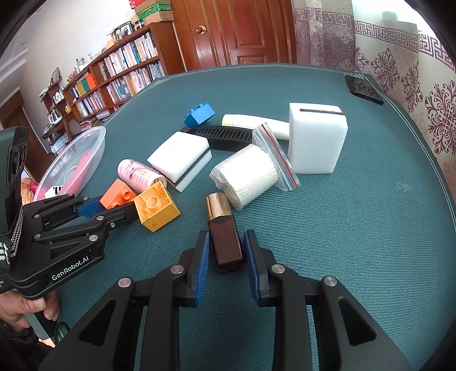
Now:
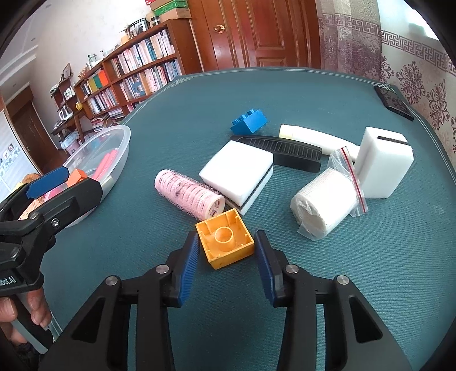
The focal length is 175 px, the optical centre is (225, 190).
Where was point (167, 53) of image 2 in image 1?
[151, 55]
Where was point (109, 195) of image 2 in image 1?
[86, 185]
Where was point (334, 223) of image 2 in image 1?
[252, 193]
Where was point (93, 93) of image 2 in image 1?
[81, 96]
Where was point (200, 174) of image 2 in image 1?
[148, 160]
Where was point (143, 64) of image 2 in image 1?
[128, 67]
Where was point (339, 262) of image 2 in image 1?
[265, 233]
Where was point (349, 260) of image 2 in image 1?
[277, 231]
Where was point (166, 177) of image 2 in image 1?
[125, 165]
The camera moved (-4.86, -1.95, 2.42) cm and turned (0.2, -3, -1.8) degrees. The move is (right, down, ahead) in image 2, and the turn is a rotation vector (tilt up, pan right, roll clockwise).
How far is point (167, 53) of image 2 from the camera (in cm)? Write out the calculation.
In image 1: (151, 55)
Lens distortion: too large to triangulate
Depth by eye ~ 88.7 cm
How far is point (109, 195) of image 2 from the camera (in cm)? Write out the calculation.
In image 1: (86, 185)
Lens distortion: too large to triangulate
Depth by eye ~ 20.1 cm
